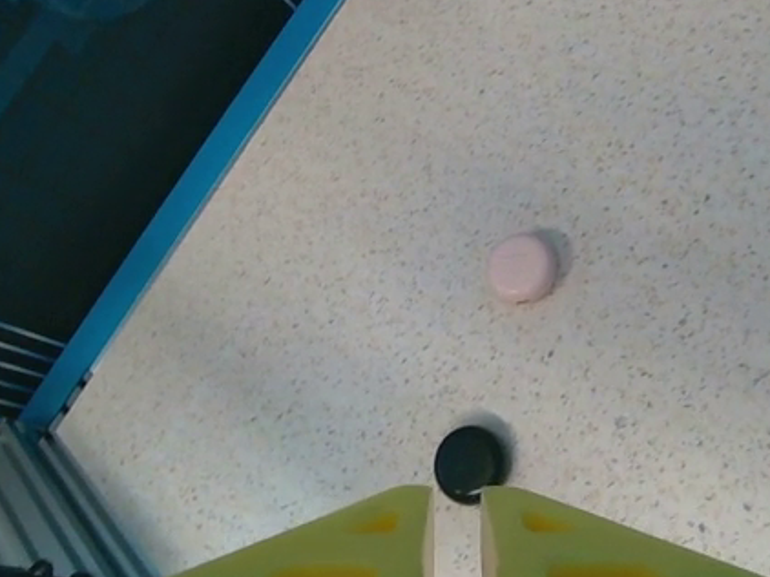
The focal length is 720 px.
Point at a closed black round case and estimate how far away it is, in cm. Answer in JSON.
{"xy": [473, 462], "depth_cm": 44.1}
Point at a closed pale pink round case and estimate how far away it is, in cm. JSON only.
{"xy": [520, 267], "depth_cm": 48.1}
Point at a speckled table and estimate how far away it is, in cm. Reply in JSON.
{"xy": [734, 136], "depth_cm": 46.7}
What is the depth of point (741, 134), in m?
0.465
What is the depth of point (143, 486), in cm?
58.8
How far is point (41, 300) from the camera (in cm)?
69.7
